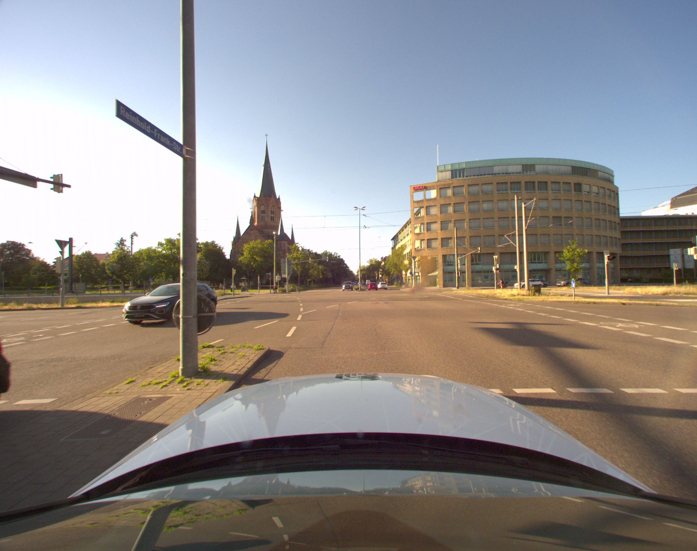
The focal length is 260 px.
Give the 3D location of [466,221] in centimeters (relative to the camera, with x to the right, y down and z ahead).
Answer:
(2307, -1060, 5329)

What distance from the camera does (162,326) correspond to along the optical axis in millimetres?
9519

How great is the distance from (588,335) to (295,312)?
10556mm

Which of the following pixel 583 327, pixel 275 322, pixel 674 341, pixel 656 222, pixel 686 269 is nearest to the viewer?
pixel 674 341

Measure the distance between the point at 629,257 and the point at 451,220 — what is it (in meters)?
51.1

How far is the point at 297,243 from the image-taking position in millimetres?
69489

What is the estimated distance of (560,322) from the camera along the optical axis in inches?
323

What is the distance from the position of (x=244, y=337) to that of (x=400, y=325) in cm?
456

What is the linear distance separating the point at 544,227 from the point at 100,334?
211ft

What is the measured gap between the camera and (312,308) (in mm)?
14033

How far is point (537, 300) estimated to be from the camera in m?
15.8

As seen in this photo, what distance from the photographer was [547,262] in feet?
175

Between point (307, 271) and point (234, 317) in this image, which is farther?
point (307, 271)

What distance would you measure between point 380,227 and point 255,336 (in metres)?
16.6

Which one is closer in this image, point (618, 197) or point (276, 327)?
point (276, 327)

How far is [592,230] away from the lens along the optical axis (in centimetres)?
5418

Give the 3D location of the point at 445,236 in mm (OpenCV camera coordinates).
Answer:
(19273, -7590, 54299)

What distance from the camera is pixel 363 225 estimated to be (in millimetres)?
19892

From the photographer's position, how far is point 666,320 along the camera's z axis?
850 cm

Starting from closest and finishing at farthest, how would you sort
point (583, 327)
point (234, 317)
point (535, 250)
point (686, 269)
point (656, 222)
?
1. point (583, 327)
2. point (234, 317)
3. point (535, 250)
4. point (686, 269)
5. point (656, 222)

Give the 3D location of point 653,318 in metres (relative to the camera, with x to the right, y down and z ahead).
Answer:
(10.26, 1.49, 8.91)

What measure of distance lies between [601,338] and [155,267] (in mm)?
98931

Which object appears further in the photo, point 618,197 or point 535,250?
point 618,197
